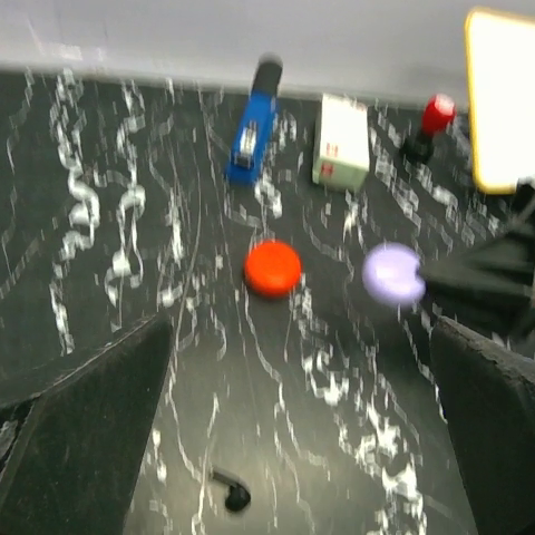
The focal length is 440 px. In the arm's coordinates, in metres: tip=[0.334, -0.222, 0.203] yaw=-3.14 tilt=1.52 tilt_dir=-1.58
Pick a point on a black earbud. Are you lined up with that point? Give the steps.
Black earbud: pixel (239, 498)
Where the gripper would land if lowered straight down: (221, 459)
Offset right in the picture ~ 0.013 m
Offset up in the picture ~ -0.024 m
Picture right, in the arm's axes = (cos(yaw), sin(yaw)) = (cos(-3.14), sin(-3.14)) = (-1.000, -0.002)
Picture up, in the arm's axes = (-sin(yaw), cos(yaw)) = (0.002, -1.000)
Move = offset right * picture right + offset up * picture up = 0.013 * (-1.000, -0.002) + (-0.024) * (0.002, -1.000) = (-0.013, 0.024) m
Target = tip + move = (0.334, -0.222) + (-0.013, 0.024) = (0.321, -0.198) m
Distance to move = sqrt((-0.013)**2 + 0.024**2) = 0.027 m
Lined up (within 0.02 m)? 0.027 >= 0.02, so no
